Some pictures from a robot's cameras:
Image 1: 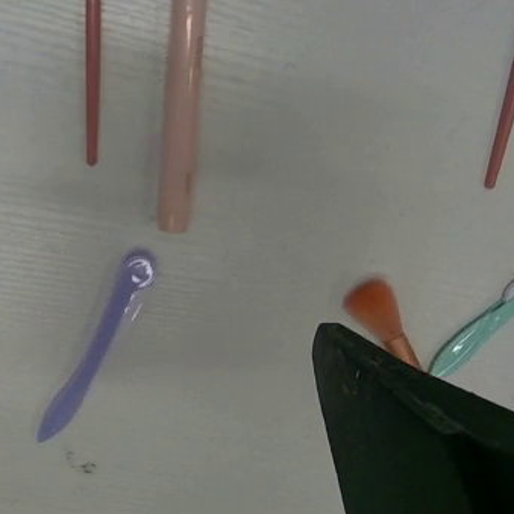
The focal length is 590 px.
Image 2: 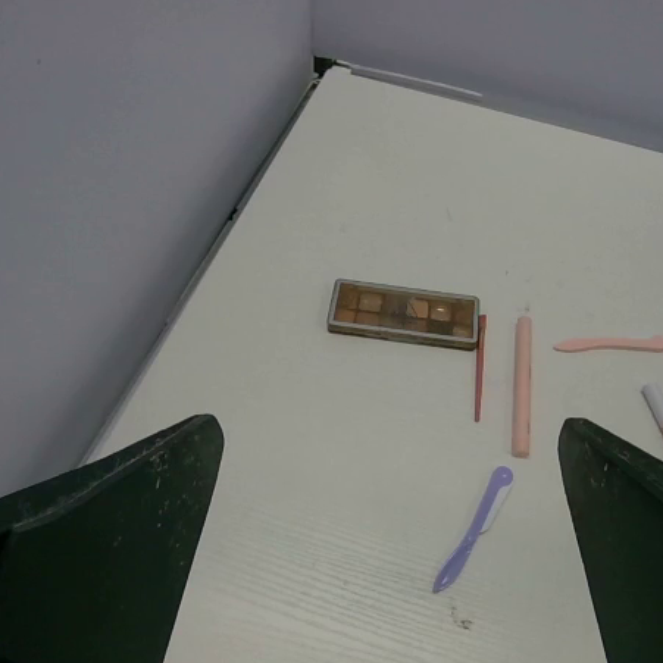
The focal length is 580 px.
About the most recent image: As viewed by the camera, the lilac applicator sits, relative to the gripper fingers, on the right.
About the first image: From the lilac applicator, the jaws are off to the right as seen in the photo.
